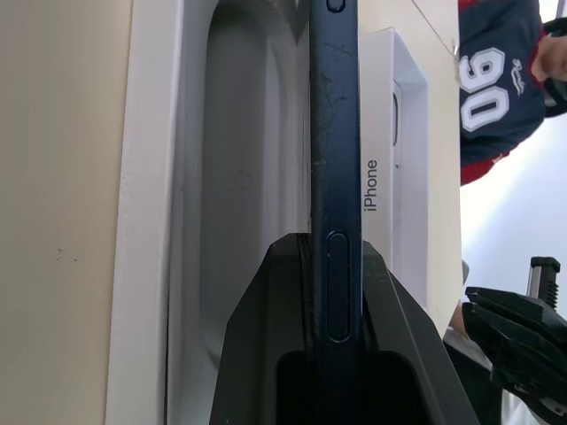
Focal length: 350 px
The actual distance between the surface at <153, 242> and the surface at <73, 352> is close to 36mm.
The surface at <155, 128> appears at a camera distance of 90mm.
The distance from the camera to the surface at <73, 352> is 90mm.
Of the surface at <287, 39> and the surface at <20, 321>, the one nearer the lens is the surface at <20, 321>.
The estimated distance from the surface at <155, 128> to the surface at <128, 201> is 21mm.
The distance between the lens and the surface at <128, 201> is 95mm.
